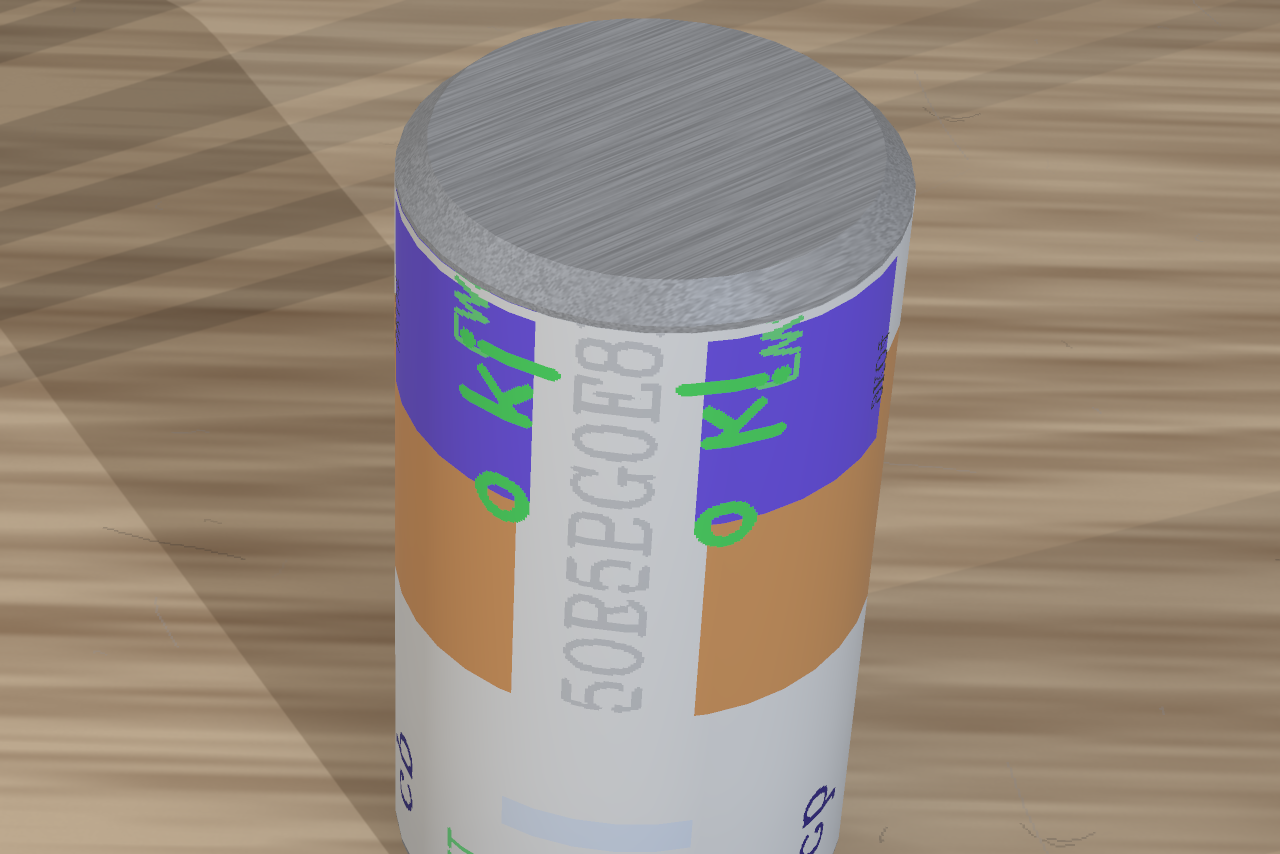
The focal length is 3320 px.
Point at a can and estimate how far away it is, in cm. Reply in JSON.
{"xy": [638, 441], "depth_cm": 40.7}
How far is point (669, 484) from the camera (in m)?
0.41
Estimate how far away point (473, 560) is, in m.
0.43
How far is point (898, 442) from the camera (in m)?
0.57
